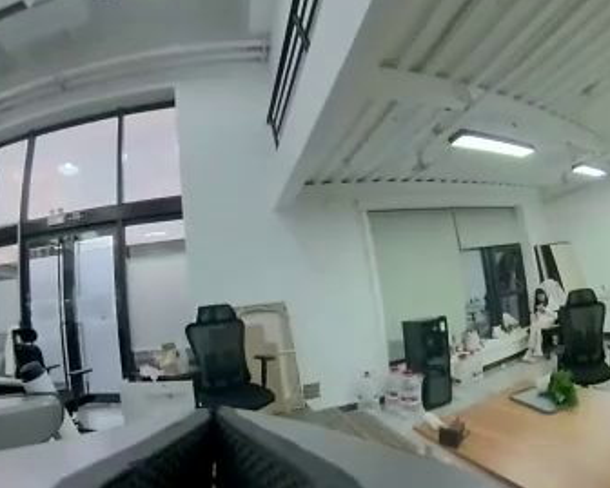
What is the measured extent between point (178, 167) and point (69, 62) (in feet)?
8.443

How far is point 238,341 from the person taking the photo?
2.279 meters

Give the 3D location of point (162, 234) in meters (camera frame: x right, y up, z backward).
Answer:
(-1.906, 0.154, -3.397)

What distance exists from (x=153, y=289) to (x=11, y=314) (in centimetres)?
242.8

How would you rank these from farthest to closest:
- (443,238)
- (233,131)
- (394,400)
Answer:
(443,238)
(233,131)
(394,400)

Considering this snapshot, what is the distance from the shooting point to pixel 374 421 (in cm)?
276.3

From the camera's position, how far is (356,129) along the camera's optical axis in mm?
2676

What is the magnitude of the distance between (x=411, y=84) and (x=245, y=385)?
8.806ft

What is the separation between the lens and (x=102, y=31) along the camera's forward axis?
9.896 ft

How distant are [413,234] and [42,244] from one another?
5.646 m

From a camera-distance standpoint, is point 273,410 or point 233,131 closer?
point 273,410

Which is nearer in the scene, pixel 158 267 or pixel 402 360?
pixel 158 267

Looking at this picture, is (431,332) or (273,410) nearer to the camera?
(273,410)

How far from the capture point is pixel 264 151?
3.788 m

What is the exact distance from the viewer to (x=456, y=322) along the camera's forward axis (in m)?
4.317

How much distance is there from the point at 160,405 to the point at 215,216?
2374 millimetres

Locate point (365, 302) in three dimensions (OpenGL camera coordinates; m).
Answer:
(0.813, -0.746, -3.691)

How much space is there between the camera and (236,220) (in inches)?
136.05

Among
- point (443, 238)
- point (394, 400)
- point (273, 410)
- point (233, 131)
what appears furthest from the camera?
point (443, 238)

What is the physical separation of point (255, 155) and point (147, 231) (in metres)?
1.837

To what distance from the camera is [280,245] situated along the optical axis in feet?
11.575

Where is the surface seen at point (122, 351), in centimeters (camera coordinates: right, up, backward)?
(-232.8, -141.6, -288.8)

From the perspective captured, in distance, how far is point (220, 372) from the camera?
211.7 centimetres
